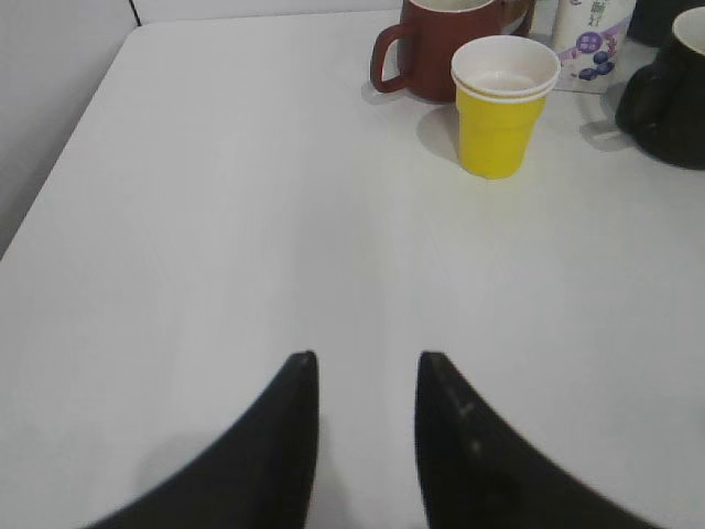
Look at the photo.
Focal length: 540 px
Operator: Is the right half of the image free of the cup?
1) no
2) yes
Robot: 1
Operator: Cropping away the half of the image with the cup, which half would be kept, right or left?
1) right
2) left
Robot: 2
